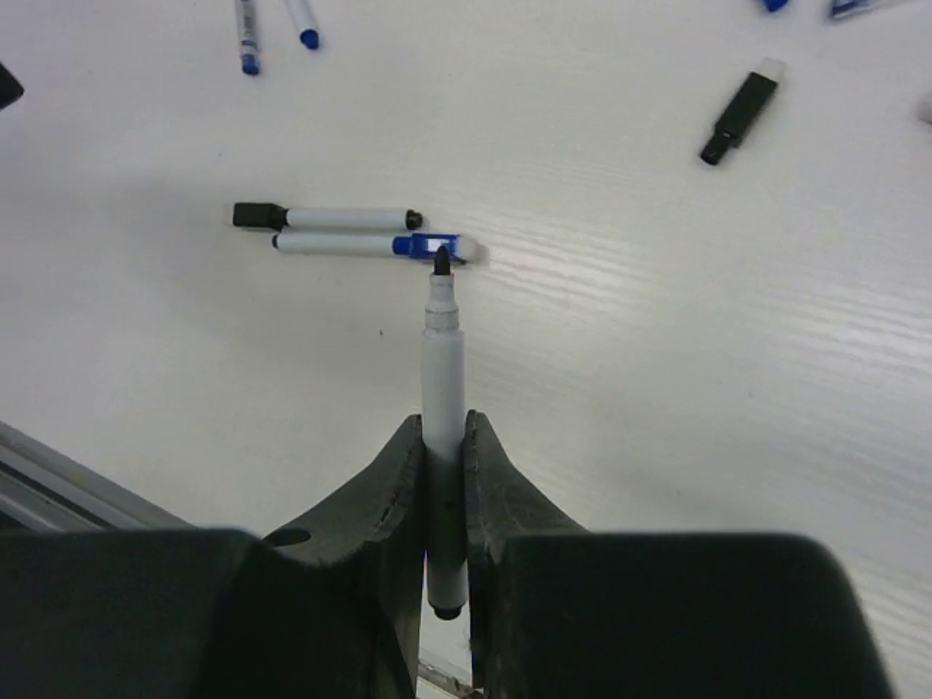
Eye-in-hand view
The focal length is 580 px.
The Euclidean distance from the white pen at 444,342 to the blue cap at 309,37 measures 23.9 cm.
From one end to the other, the white pen at 444,342 is roughly 8.6 cm.
